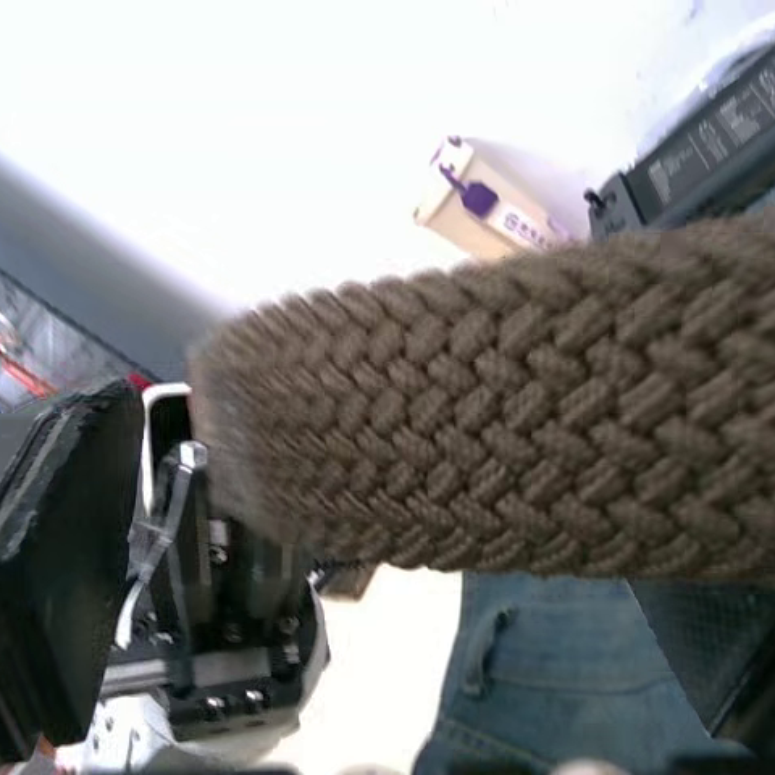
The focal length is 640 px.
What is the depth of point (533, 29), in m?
0.55
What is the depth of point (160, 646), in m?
0.17
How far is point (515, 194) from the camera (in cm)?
64.9
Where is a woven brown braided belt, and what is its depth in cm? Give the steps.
Location: (359, 396)
Edge pixels: (515, 259), (515, 569)
Size in pixels = 569 - 259 = 310 px
Physical size ~ 2.7 cm
Depth = focal length * physical size / size in pixels = 640 * 2.7 / 310 = 5.6 cm
